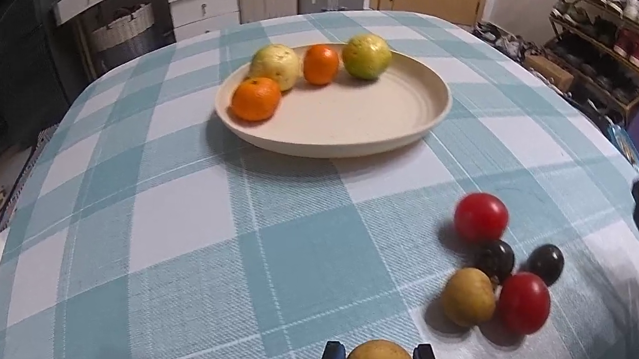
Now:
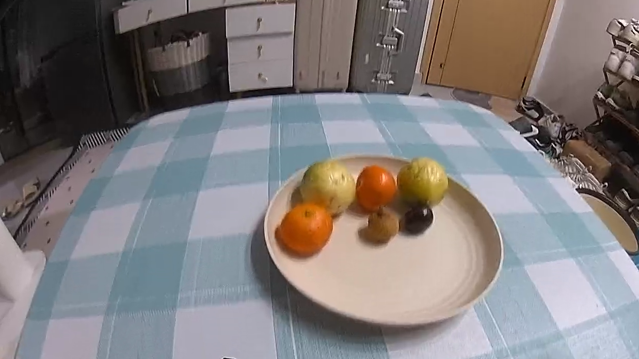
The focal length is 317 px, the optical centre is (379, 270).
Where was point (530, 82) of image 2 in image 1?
[484, 7]
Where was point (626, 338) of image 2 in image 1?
[598, 183]
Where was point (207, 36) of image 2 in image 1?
[149, 6]
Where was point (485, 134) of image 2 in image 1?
[432, 31]
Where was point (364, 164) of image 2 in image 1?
[308, 47]
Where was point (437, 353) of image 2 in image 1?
[395, 183]
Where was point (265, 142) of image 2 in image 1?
[214, 60]
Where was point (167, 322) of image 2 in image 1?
[127, 207]
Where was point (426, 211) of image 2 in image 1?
[370, 73]
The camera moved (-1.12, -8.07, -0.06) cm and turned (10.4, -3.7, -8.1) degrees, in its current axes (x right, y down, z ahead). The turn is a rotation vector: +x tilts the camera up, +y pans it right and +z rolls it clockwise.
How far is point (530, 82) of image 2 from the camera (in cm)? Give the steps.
Same point in image 1: (484, 7)
Lens distortion: too large to triangulate
Depth ≈ 226.5 cm
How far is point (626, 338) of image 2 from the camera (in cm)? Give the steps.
Same point in image 1: (598, 183)
Lens distortion: too large to triangulate
Depth ≈ 25.7 cm
